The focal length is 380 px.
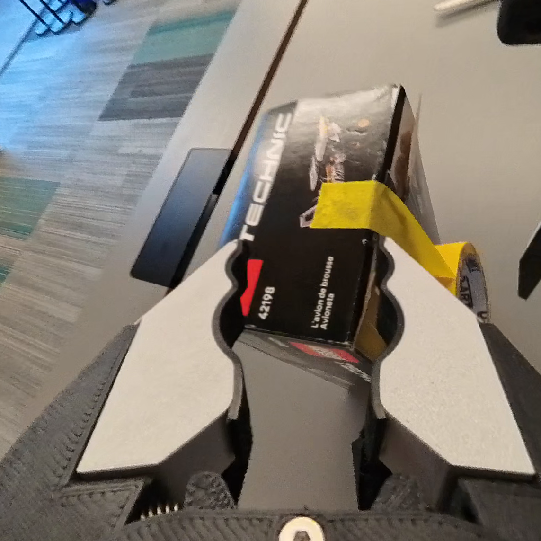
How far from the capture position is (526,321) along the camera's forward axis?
347mm

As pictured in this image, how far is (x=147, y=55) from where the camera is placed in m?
2.629

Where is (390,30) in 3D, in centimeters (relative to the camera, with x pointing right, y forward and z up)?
(19.7, 59.6, 38.2)

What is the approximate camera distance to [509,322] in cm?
35.4

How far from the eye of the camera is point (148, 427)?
72 mm

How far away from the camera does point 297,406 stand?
42.7 cm

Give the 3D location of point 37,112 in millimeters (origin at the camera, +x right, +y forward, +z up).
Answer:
(-1670, 3054, 1151)

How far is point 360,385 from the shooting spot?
399mm

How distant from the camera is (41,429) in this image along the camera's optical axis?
7.4 centimetres

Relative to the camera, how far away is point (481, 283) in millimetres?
260

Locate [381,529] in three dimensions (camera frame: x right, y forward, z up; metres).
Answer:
(0.015, 0.049, -0.035)

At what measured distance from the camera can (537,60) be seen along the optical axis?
1.480 feet
